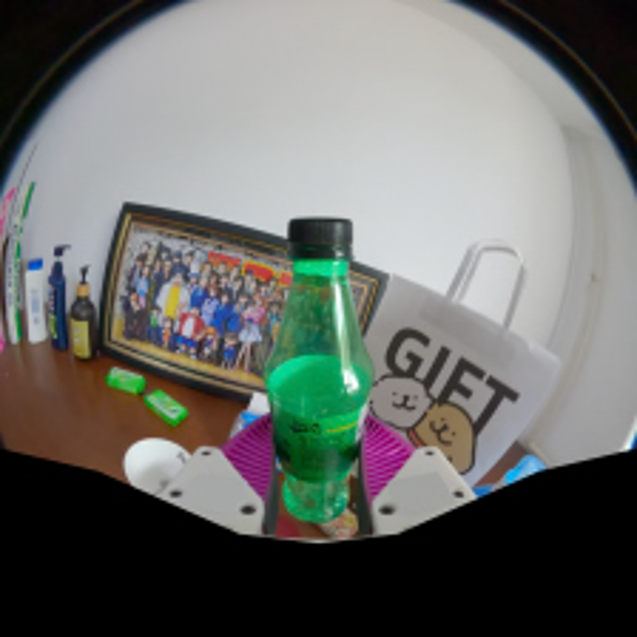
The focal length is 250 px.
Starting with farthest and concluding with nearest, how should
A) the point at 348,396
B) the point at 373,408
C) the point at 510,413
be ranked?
the point at 373,408, the point at 510,413, the point at 348,396

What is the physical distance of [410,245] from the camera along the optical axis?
584 mm

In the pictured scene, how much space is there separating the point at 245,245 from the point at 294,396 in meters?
0.430

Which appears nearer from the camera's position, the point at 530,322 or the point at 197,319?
the point at 197,319

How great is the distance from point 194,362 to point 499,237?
0.948 metres

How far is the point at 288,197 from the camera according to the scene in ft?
1.635

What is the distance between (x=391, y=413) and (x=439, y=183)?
58.8cm

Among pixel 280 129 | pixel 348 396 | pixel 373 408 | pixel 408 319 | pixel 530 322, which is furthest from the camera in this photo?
pixel 530 322

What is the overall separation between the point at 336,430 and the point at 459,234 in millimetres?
701

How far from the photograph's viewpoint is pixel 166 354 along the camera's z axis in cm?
46.0

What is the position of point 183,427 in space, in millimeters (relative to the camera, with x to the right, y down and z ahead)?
(-243, 198, 366)

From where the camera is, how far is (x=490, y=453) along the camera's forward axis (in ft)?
0.795

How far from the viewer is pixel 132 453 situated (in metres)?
0.189

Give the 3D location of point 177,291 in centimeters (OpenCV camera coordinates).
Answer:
(-28.8, -5.3, 44.8)

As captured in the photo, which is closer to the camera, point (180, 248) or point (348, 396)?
point (348, 396)

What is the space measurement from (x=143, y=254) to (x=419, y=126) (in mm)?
761

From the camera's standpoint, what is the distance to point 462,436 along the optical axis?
28.1 cm

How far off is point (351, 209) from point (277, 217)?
16.9 centimetres

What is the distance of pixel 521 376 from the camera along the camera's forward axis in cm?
22.7

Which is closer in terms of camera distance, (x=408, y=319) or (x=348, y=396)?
(x=348, y=396)

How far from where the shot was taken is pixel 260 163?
0.461m

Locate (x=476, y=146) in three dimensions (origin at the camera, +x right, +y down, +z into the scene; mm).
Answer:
(507, -551, 521)

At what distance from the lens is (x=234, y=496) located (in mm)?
67
